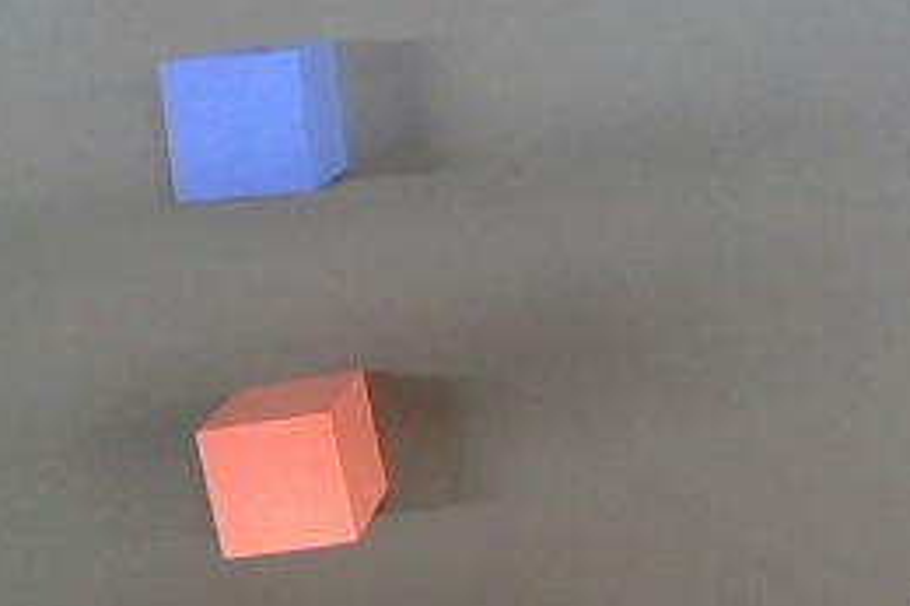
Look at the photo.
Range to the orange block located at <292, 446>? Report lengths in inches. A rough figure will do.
The orange block located at <292, 446> sits about 23 in away.
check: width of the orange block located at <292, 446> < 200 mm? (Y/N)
Y
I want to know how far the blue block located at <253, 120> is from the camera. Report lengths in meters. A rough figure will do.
Close to 0.56 m.
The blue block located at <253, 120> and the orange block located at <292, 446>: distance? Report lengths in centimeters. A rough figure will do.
About 14 cm, straight-line.
